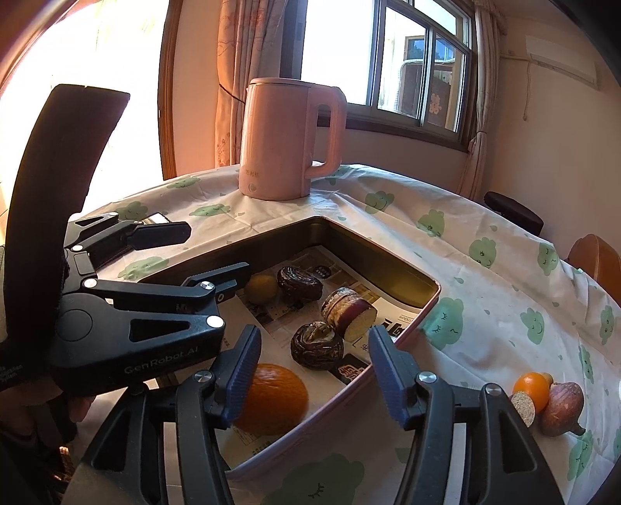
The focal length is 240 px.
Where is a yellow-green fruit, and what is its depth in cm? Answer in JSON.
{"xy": [263, 288], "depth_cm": 18.8}
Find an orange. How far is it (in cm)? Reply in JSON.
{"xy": [275, 400], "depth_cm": 10.3}
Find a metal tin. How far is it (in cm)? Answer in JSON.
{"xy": [427, 307], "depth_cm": 15.2}
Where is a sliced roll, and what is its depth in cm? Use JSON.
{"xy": [349, 311], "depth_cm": 16.4}
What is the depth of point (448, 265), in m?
0.276
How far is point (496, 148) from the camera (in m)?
1.590
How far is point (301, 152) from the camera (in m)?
0.368
